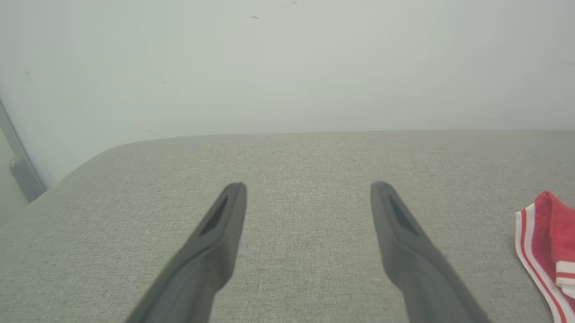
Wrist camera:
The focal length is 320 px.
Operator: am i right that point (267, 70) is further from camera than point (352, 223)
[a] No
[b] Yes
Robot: [b]
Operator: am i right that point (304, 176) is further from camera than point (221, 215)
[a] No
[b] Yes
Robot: [b]
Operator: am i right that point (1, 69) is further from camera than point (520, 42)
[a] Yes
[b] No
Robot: [a]
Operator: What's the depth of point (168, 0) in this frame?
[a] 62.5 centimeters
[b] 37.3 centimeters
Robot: [a]
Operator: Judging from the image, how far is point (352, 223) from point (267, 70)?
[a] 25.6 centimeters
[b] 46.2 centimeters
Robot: [b]
